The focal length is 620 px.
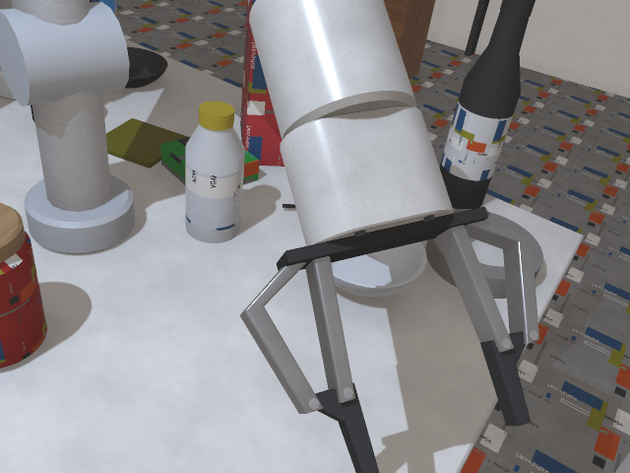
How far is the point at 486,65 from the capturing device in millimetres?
607

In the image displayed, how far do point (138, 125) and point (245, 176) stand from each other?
0.164m

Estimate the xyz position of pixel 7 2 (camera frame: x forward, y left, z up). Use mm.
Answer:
(712, 345, 263)

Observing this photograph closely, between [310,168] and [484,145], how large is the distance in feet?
1.372

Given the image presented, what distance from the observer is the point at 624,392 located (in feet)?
4.982

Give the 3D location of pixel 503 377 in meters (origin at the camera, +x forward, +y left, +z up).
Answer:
(0.276, -0.086, -0.064)

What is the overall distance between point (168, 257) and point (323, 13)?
13.54 inches

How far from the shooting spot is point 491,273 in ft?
1.858

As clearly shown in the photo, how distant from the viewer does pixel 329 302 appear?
10.39 inches

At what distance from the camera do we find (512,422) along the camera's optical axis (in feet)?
0.908

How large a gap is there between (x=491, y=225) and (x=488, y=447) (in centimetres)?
118.9

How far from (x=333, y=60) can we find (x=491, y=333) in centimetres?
14.2

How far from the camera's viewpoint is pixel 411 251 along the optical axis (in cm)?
58.0

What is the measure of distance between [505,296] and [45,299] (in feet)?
1.320

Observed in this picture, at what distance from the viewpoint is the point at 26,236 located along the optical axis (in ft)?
1.410

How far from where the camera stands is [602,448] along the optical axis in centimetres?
137.4

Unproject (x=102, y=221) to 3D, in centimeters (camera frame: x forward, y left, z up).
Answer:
(54.4, 18.3, 1.3)

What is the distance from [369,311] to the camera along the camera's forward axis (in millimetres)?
541
